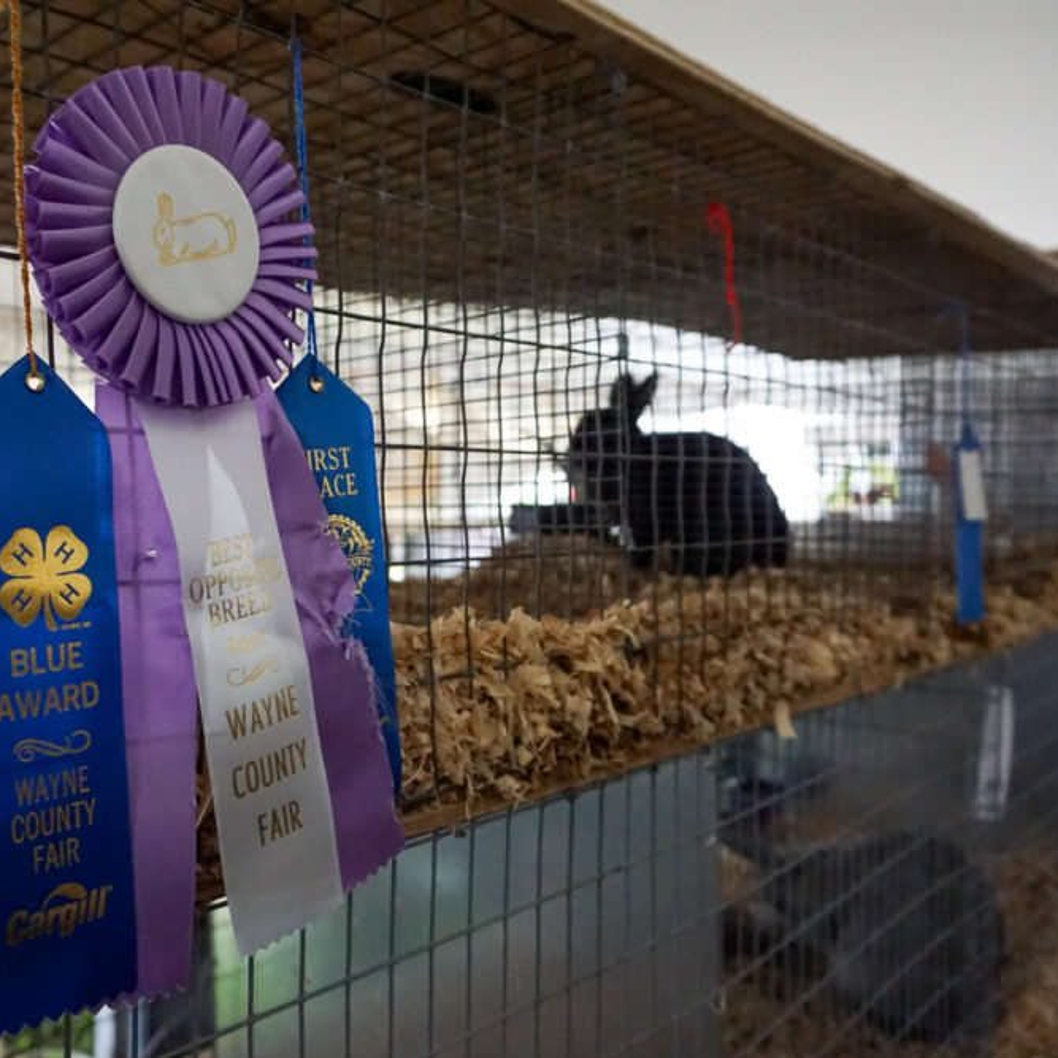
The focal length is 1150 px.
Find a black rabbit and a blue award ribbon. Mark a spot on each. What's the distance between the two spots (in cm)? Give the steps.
Black rabbit: at (879, 920), depth ≈ 97.6 cm
Blue award ribbon: at (42, 705), depth ≈ 32.9 cm
Difference across the image ≈ 57.5 cm
Depth difference = 97.6 - 32.9 = 64.7 cm
Straight-line distance = √(difference across the image² + depth difference²) = √(57.5² + 64.7²) = 86.6 cm
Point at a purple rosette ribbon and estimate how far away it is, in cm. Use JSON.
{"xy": [208, 503], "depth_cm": 36.8}
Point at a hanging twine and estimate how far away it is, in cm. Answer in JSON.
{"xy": [303, 181], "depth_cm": 40.8}
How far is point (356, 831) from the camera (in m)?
0.41
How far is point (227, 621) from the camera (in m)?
0.37
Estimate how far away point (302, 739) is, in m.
0.39
